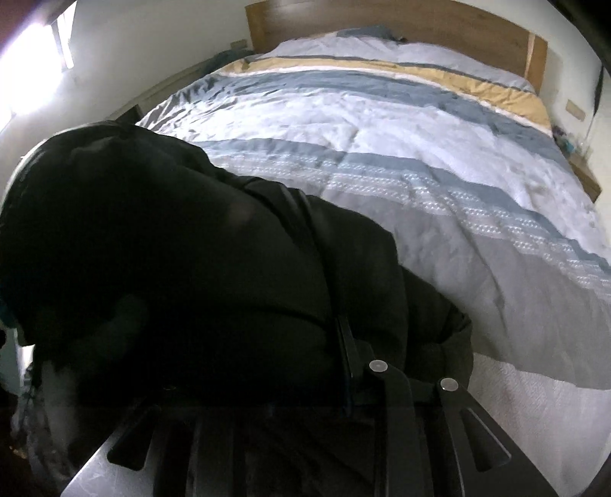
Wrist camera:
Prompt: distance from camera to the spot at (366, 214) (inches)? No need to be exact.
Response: 10

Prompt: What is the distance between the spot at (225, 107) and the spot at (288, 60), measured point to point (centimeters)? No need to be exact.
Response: 64

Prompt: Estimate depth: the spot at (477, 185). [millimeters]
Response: 274

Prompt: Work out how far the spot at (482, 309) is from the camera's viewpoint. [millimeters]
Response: 182

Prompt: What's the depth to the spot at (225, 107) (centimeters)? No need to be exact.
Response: 57

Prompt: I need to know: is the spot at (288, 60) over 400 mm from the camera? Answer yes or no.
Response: yes

